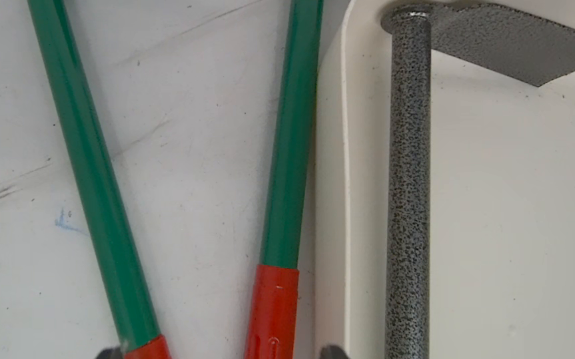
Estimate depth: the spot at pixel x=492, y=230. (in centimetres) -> 31.4 centimetres
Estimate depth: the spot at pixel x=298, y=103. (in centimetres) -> 27.4 centimetres
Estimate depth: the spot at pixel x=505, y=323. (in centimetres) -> 30.8 centimetres
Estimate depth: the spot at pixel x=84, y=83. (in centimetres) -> 24.5 centimetres
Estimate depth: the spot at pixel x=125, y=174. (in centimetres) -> 26.1 centimetres
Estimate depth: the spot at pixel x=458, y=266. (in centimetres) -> 30.5 centimetres
